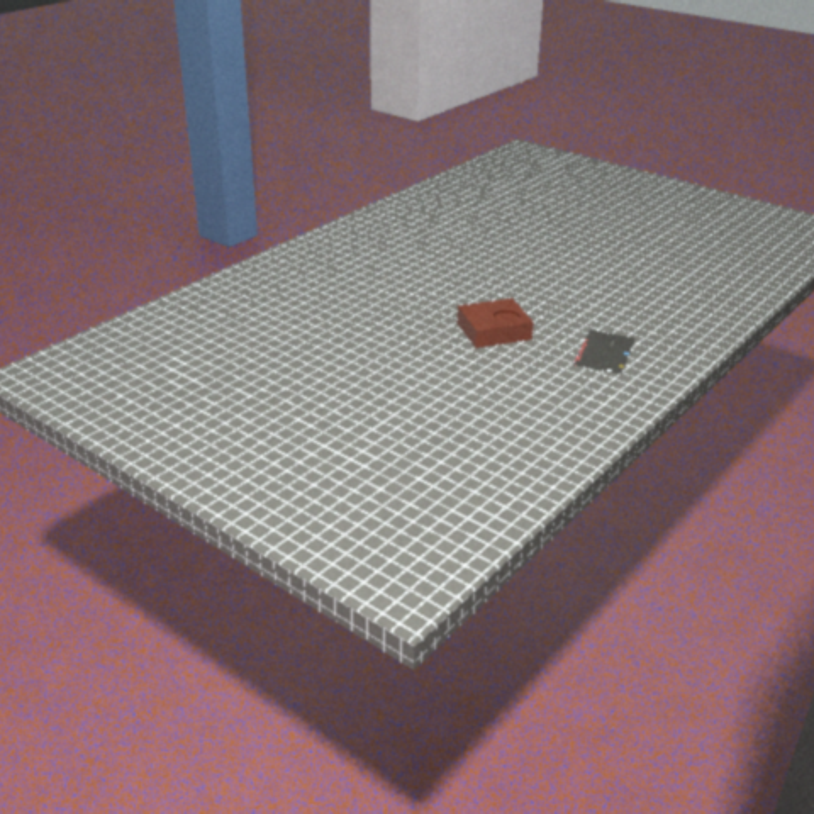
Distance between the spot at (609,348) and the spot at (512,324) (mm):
113
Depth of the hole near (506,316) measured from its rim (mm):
3
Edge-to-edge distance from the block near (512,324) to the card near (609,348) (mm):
56
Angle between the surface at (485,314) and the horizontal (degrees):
1
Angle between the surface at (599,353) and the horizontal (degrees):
0
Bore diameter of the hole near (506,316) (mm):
31
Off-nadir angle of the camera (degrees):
57
